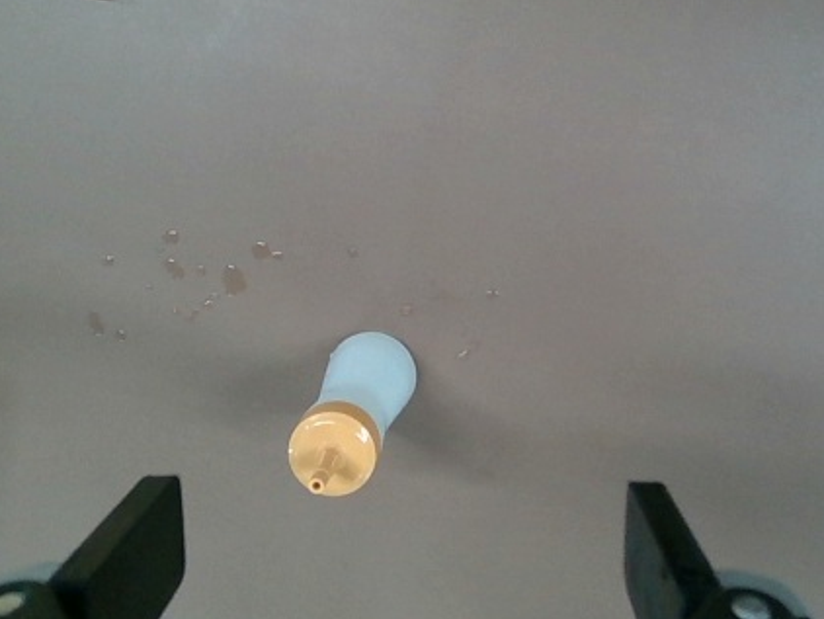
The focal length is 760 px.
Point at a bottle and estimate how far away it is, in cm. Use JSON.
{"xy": [370, 375], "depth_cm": 53.1}
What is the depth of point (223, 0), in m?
0.583
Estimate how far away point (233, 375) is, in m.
0.613
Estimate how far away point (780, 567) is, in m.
0.608
